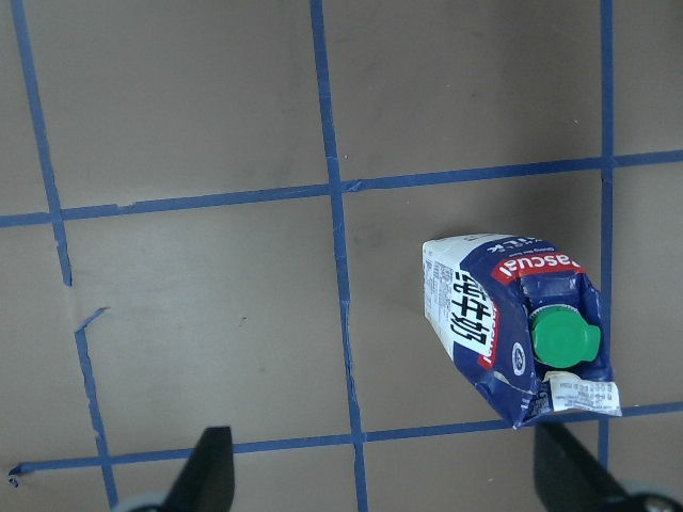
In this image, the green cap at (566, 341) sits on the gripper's right.
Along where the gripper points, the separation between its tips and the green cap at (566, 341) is 10cm.
